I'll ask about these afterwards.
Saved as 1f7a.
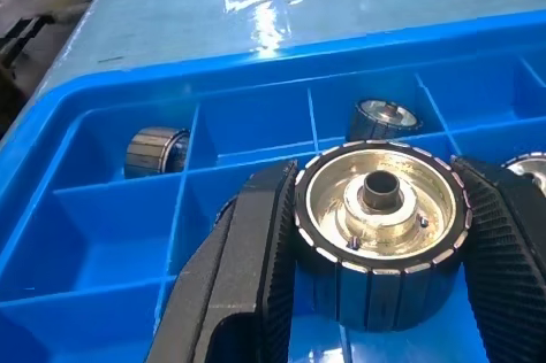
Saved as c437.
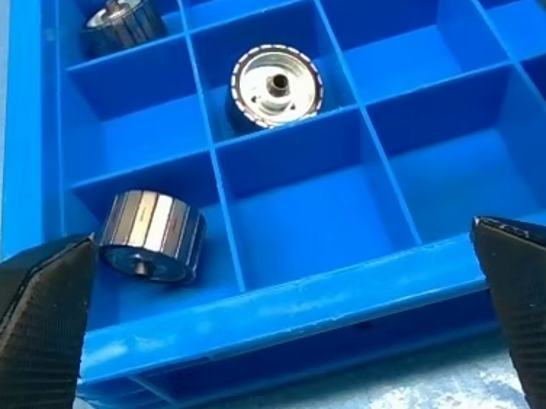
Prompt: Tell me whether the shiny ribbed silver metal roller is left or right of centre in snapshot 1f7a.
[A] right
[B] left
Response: [A]

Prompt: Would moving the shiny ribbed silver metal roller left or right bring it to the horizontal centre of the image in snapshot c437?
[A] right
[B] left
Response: [A]

